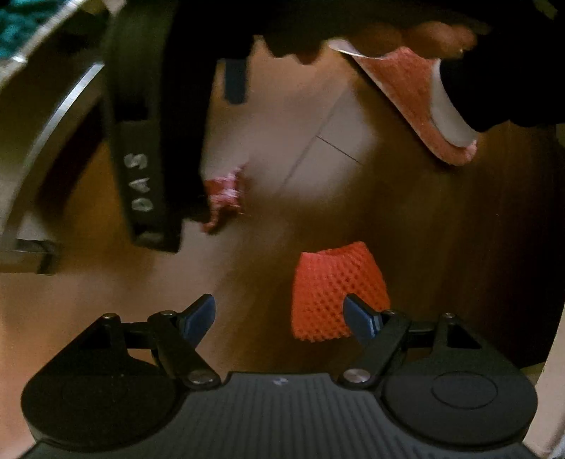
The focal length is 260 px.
[request] In terms of distance to the camera, which is greater: pixel column 172, row 274 or pixel column 448, row 209?
[reply] pixel column 448, row 209
[request] Is it the case that pixel column 409, row 292 is closer to the camera than pixel column 148, row 125? Reply YES or NO.
[reply] NO
[request] Where along the depth axis is the wooden floor seen at column 441, row 230, counting from the camera, in cm?
[reply] 29.1cm
